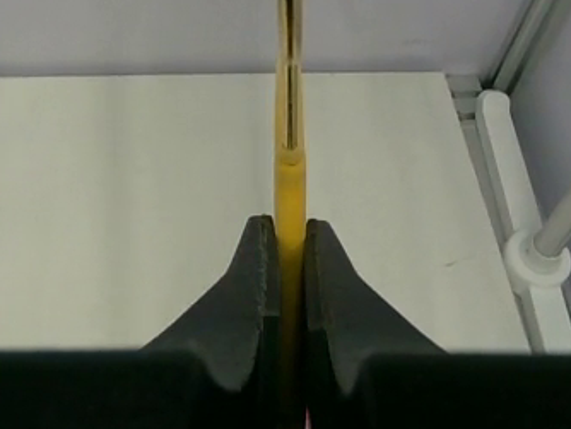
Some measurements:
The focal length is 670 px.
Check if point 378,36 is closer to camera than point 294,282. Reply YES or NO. NO.
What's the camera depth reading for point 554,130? 62.9 centimeters.
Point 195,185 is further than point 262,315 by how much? 49.6 centimeters.
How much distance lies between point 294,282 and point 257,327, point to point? 2.0 centimeters.
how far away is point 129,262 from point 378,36 31.6 centimeters.
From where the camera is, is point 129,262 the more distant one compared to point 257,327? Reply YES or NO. YES.
